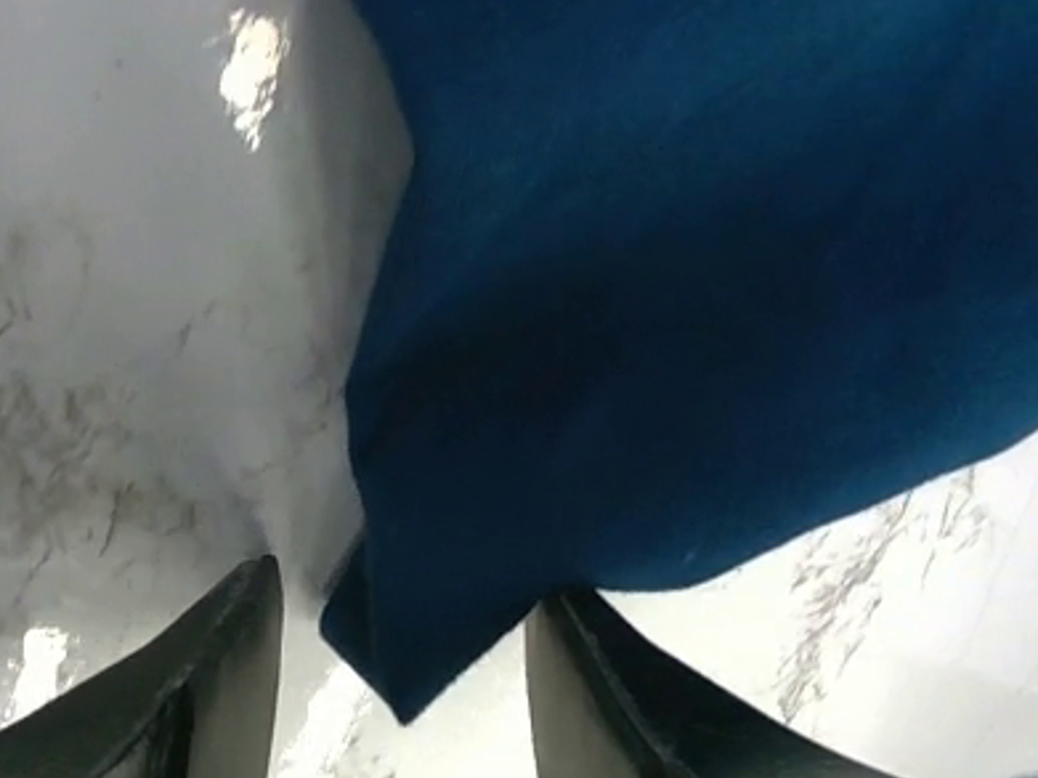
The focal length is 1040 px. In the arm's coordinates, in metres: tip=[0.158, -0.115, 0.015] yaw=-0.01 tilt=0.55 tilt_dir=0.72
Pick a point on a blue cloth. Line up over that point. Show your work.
Blue cloth: pixel (826, 126)
Spot straight below the gripper: (396, 586)
Offset right in the picture ≈ 0.064 m
Offset up in the picture ≈ 0.059 m
Picture right, in the arm's axes = (cos(yaw), sin(yaw)) = (cos(-0.01), sin(-0.01)) = (1.000, -0.010)
Picture up, in the arm's axes = (-sin(yaw), cos(yaw)) = (0.010, 1.000)
Move = offset right × picture right + offset up × picture up = 0.064 × (1.000, -0.010) + 0.059 × (0.010, 1.000) = (0.065, 0.058) m
Target = tip + move = (0.158, -0.115) + (0.065, 0.058) = (0.223, -0.057) m
Length of the move = √(0.065² + 0.058²) = 0.087 m
Lined up before the move (within 0.02 m)? 0.087 ≥ 0.02, so no
